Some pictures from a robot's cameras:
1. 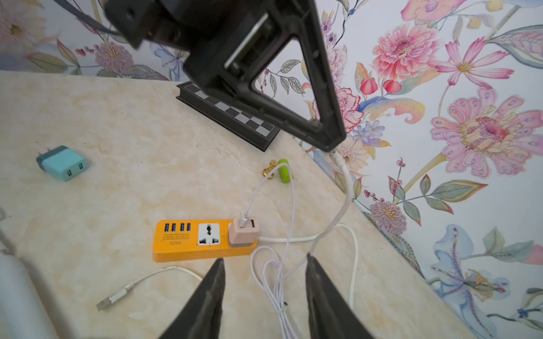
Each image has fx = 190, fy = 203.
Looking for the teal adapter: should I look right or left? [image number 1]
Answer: left
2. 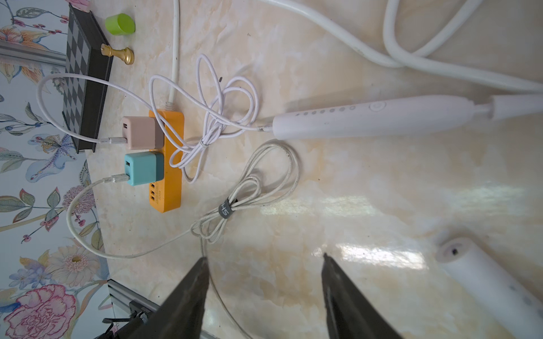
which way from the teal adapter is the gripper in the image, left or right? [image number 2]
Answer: right
